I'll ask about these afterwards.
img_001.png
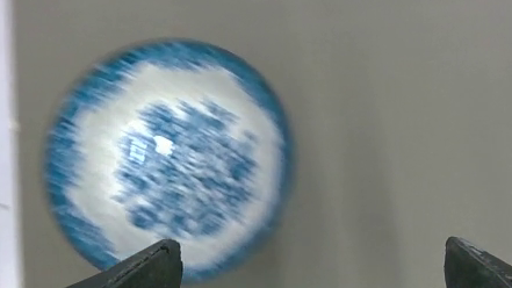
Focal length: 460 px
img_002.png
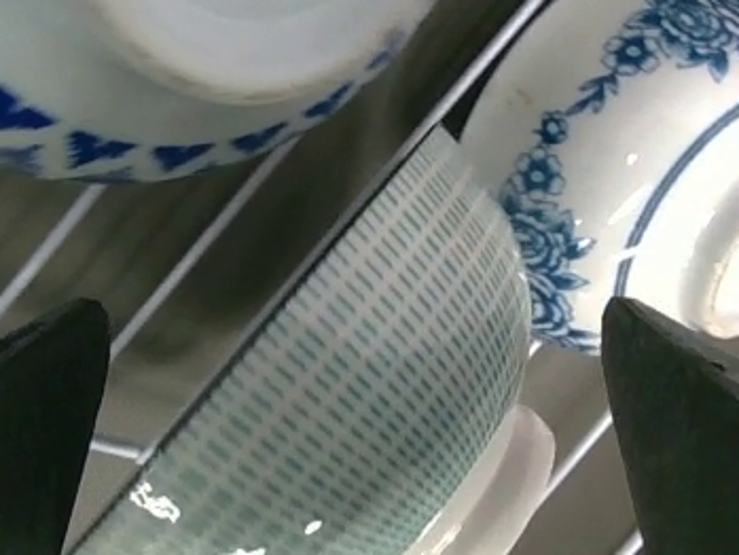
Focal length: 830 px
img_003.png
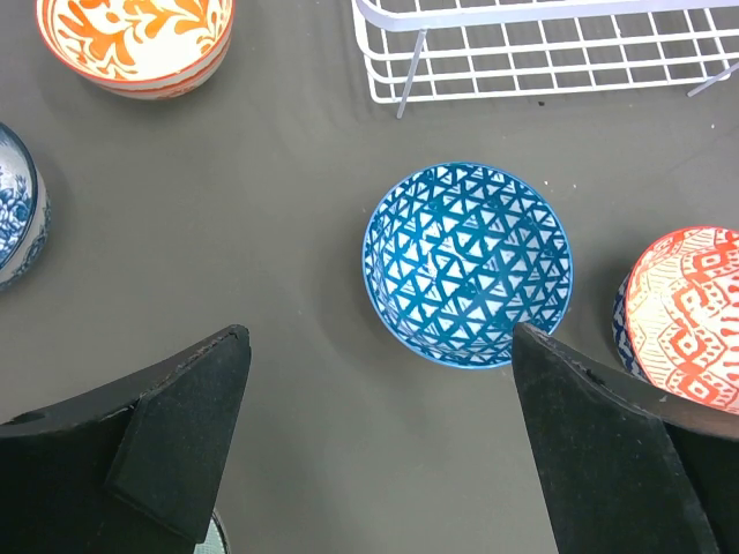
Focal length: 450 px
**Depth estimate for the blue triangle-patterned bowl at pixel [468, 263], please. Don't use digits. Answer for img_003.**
two hundred ninety-five millimetres

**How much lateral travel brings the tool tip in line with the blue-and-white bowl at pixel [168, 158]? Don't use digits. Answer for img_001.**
seventy-nine millimetres left

